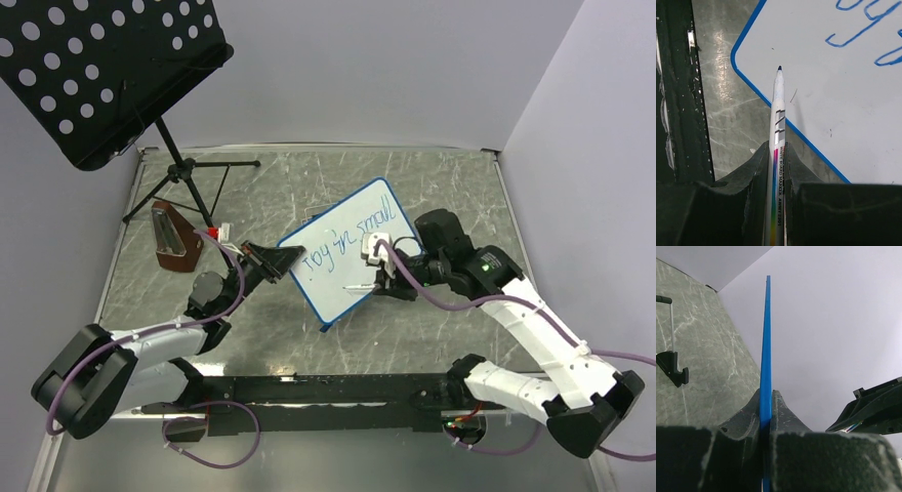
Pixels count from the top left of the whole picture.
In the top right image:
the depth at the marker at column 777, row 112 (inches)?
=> 5.3
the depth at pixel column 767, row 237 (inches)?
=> 4.0
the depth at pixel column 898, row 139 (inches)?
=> 7.6
